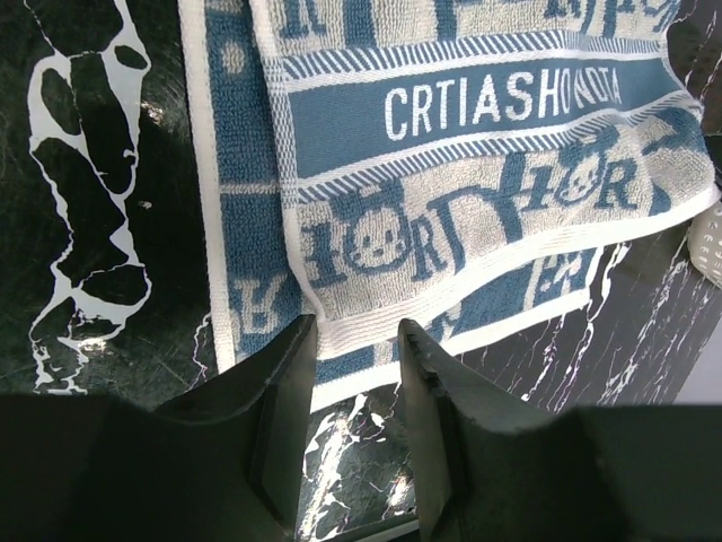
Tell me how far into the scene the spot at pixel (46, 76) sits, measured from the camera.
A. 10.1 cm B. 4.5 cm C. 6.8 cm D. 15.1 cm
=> A. 10.1 cm
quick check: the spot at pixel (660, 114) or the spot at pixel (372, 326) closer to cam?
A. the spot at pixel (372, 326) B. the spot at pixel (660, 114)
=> A. the spot at pixel (372, 326)
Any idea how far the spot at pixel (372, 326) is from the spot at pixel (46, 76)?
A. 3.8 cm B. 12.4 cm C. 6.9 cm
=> B. 12.4 cm
